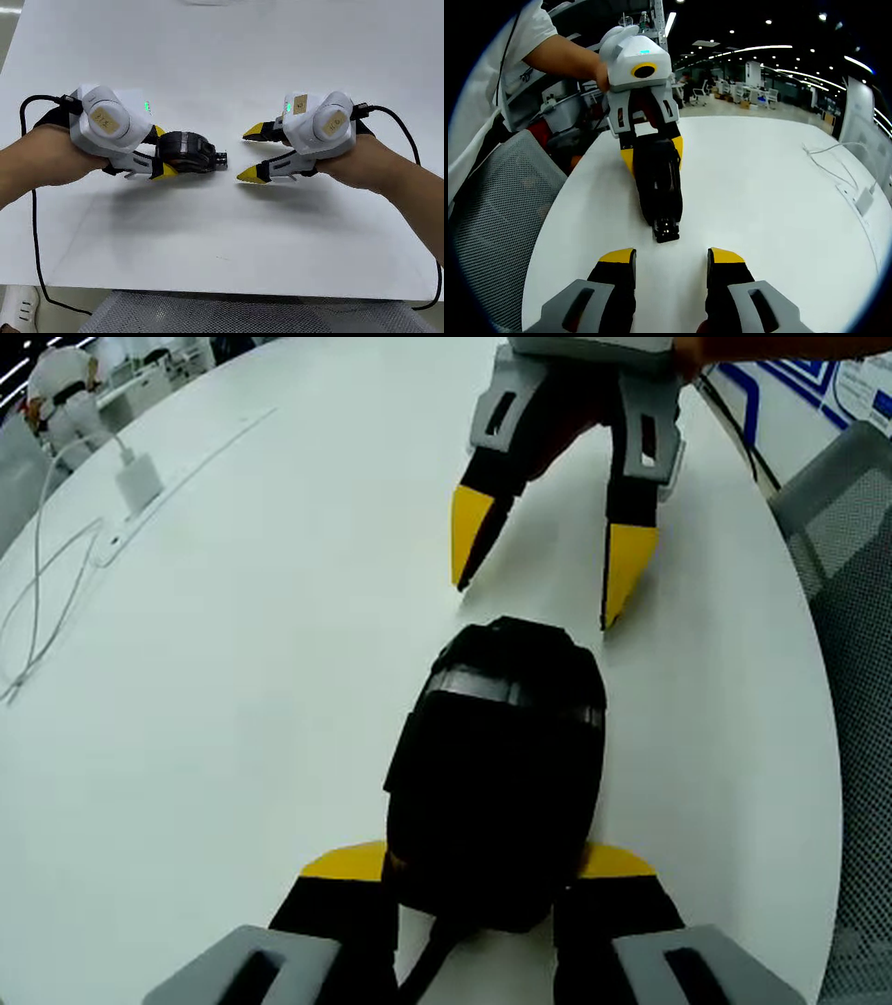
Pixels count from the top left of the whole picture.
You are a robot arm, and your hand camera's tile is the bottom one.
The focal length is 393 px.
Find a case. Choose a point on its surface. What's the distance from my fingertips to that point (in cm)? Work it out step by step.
Where the fingertips would meet: pixel (501, 847), depth ≈ 11.6 cm
Case: pixel (501, 766), depth ≈ 7.8 cm
Ahead = object depth − fingertip depth = 7.8 − 11.6 = -3.8 cm
Right of the fingertips ≈ -0.1 cm
Down from the fingertips ≈ -3.7 cm
Total distance = √(ahead² + right² + down²) = √((-3.8)² + (-0.1)² + (-3.7)²) = 5.3 cm
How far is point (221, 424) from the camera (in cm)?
35.5
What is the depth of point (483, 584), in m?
0.210
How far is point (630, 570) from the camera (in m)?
0.170
